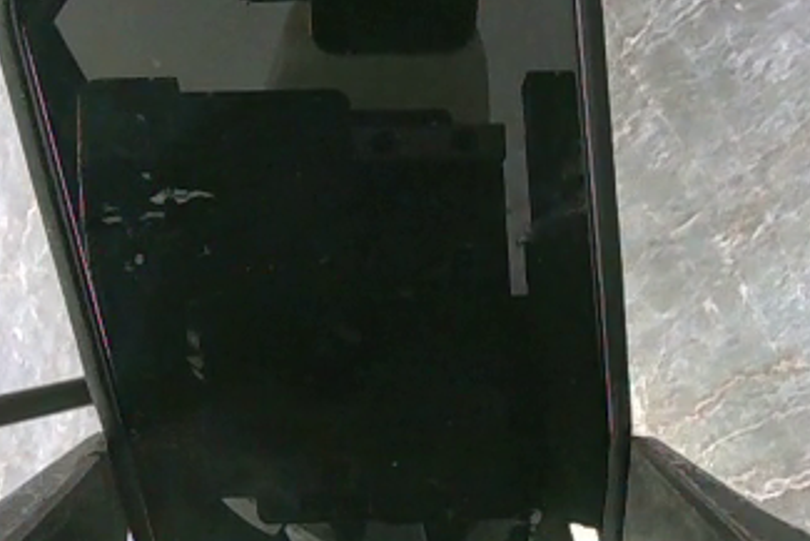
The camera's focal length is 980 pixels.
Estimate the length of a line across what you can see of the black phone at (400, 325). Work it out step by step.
Actual span ≈ 7.4 cm
Edges: (88, 374), (618, 291)
Apparent span = √((618 - 88)² + (374 - 291)²) = 536 px
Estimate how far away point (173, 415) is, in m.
0.14
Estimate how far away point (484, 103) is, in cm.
12.3
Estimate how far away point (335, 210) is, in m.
0.13
